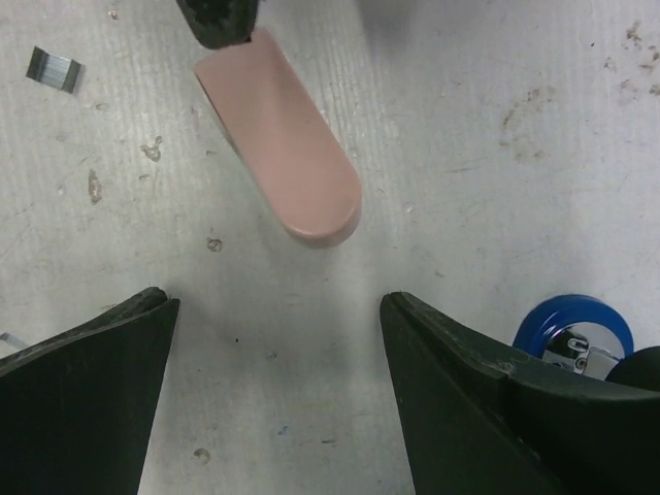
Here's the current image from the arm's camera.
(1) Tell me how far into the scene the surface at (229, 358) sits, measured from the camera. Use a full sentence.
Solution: The camera sees the surface at (229, 358) at a depth of 15.5 cm.
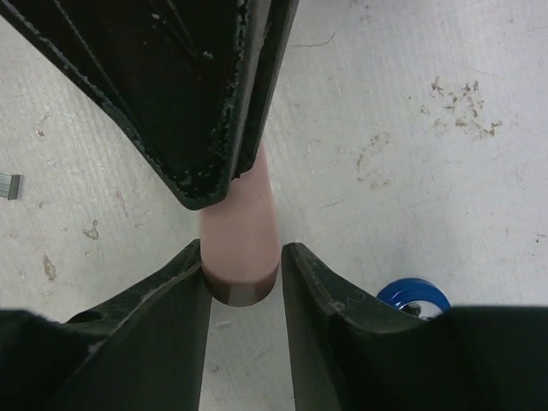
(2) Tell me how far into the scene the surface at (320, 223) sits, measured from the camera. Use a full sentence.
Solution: The camera sees the surface at (320, 223) at a depth of 16.5 cm.
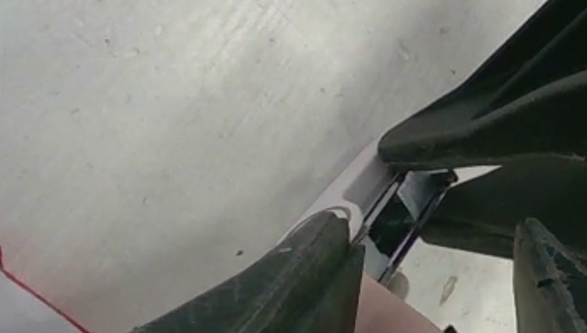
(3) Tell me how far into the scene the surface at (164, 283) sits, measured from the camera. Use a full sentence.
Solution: The camera sees the surface at (164, 283) at a depth of 17.7 cm.
